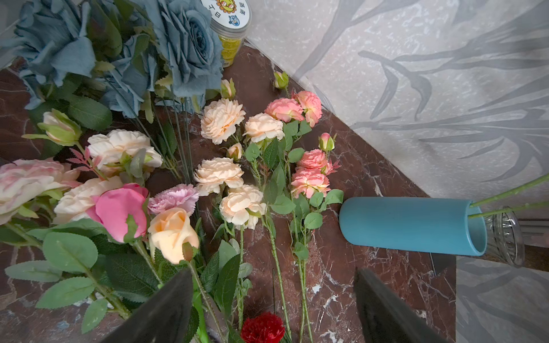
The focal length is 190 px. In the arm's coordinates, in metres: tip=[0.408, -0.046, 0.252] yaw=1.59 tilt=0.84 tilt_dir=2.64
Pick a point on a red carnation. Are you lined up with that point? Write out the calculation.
Red carnation: pixel (264, 329)
Going straight down, the gripper lands at: (201, 239)
Offset right in the image ≈ 0.089 m
Offset up in the image ≈ -0.115 m
Image right, in the arm's axes = (cos(yaw), sin(yaw)) = (cos(1.59), sin(1.59)) = (-0.019, 1.000)
Image up, in the arm's axes = (-sin(yaw), cos(yaw)) = (-1.000, -0.019)
Move = offset right × image right + offset up × image up = 0.089 × (-0.019, 1.000) + (-0.115) × (-1.000, -0.019) = (0.113, 0.091) m
Target = tip + move = (0.408, -0.046) + (0.113, 0.091) = (0.521, 0.045) m
Length of the move = √(0.113² + 0.091²) = 0.145 m
Lined up (within 0.02 m)? 0.145 ≥ 0.02, so no
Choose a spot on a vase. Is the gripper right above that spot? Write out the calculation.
Vase: pixel (414, 224)
Going straight down, the gripper lands at: (201, 239)
Offset right in the image ≈ 0.297 m
Offset up in the image ≈ 0.019 m
Image right, in the arm's axes = (cos(yaw), sin(yaw)) = (cos(1.59), sin(1.59)) = (-0.019, 1.000)
Image up, in the arm's axes = (-sin(yaw), cos(yaw)) = (-1.000, -0.019)
Move = offset right × image right + offset up × image up = 0.297 × (-0.019, 1.000) + 0.019 × (-1.000, -0.019) = (-0.025, 0.297) m
Target = tip + move = (0.408, -0.046) + (-0.025, 0.297) = (0.383, 0.251) m
Length of the move = √((-0.025)² + 0.297²) = 0.298 m
Lined up (within 0.02 m)? 0.298 ≥ 0.02, so no
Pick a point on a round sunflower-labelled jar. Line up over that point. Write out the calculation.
Round sunflower-labelled jar: pixel (231, 12)
Going straight down, the gripper lands at: (201, 239)
Offset right in the image ≈ 0.008 m
Offset up in the image ≈ 0.317 m
Image right, in the arm's axes = (cos(yaw), sin(yaw)) = (cos(1.59), sin(1.59)) = (-0.019, 1.000)
Image up, in the arm's axes = (-sin(yaw), cos(yaw)) = (-1.000, -0.019)
Move = offset right × image right + offset up × image up = 0.008 × (-0.019, 1.000) + 0.317 × (-1.000, -0.019) = (-0.317, 0.002) m
Target = tip + move = (0.408, -0.046) + (-0.317, 0.002) = (0.091, -0.044) m
Length of the move = √((-0.317)² + 0.002²) = 0.317 m
Lined up before moving (within 0.02 m)? 0.317 ≥ 0.02, so no
